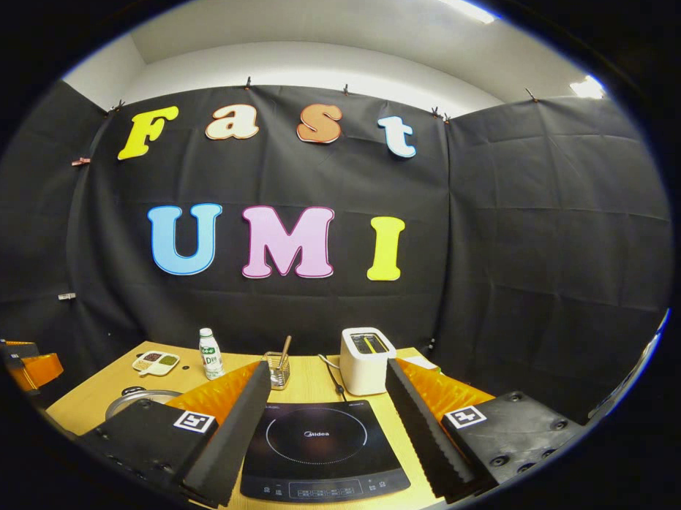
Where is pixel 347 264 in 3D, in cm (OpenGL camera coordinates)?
(3.1, -4.4, -98.9)

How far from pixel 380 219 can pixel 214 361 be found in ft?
2.958

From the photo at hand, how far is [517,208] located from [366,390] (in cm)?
101.8

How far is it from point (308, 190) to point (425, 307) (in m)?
0.848

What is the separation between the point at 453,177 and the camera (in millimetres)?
1122

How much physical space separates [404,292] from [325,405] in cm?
73.2

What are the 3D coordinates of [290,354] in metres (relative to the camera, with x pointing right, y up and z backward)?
(-0.218, -0.510, -0.948)

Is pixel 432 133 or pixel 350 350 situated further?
pixel 432 133

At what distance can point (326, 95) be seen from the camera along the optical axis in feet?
3.037

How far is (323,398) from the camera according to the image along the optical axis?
0.551 m

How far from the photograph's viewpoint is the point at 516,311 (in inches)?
30.61

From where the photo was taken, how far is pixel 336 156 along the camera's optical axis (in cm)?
95.0

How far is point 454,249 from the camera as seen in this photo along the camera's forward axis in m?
1.104

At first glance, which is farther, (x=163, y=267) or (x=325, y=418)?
(x=163, y=267)

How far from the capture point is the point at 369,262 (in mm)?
1015

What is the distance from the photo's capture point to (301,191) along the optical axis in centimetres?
91.5

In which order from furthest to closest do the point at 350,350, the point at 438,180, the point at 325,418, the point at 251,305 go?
the point at 438,180
the point at 251,305
the point at 350,350
the point at 325,418

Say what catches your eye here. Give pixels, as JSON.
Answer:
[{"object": "black induction cooktop", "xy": [320, 447]}]
